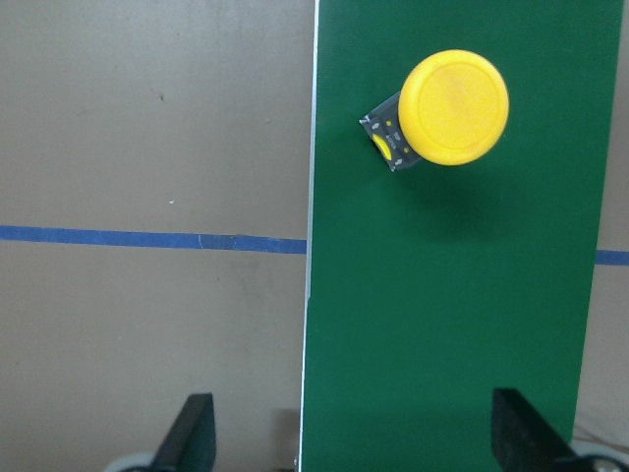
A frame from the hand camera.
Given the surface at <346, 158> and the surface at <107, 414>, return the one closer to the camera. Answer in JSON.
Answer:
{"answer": "surface at <346, 158>"}
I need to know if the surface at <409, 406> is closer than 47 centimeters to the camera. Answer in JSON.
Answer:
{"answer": true}
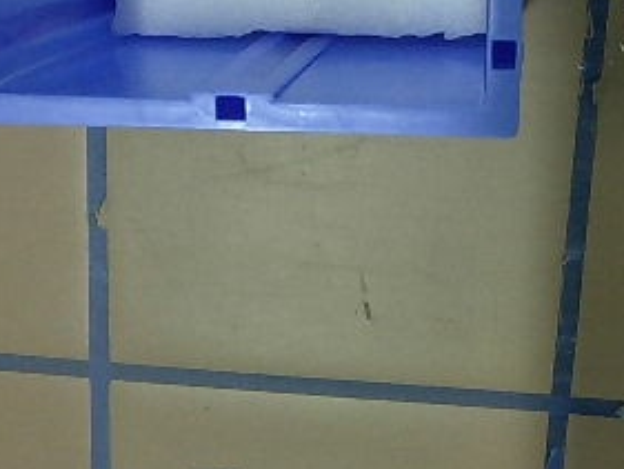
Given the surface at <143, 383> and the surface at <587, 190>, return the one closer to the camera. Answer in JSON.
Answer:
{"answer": "surface at <587, 190>"}
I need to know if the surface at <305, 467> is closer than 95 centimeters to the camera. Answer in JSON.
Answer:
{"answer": true}
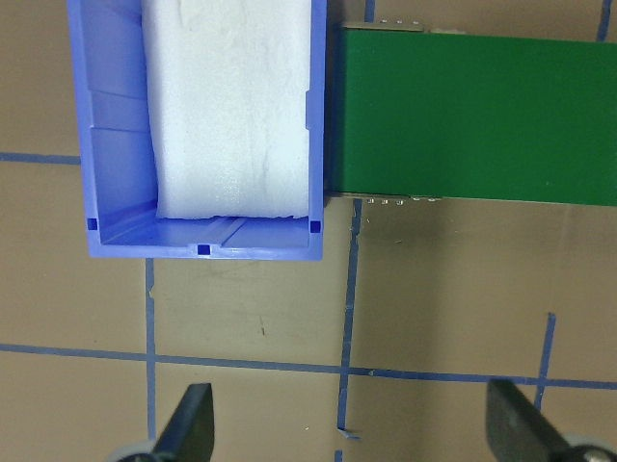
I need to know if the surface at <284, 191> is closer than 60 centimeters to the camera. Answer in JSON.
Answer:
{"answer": true}
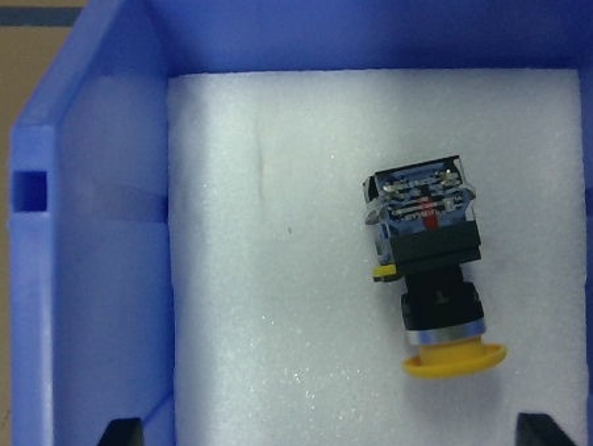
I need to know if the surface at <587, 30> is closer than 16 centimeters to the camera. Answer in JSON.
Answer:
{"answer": false}
